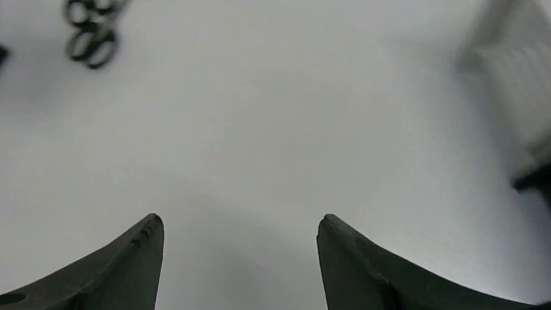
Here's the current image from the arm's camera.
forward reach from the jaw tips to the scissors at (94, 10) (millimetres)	357
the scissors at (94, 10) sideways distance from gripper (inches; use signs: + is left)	+7
